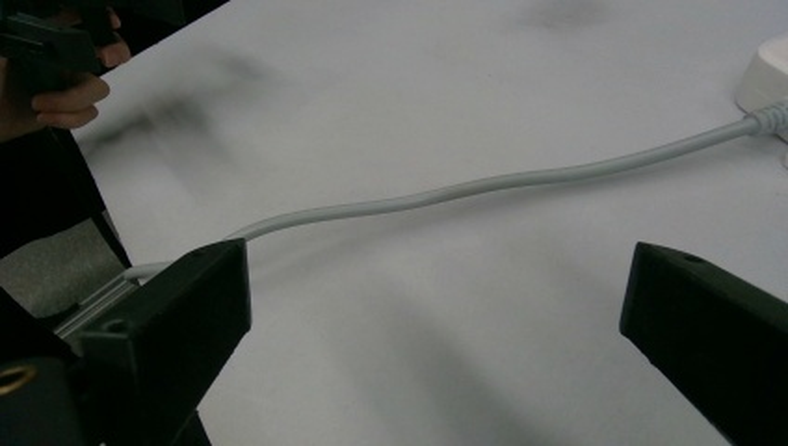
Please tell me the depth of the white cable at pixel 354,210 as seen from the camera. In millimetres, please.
215 millimetres
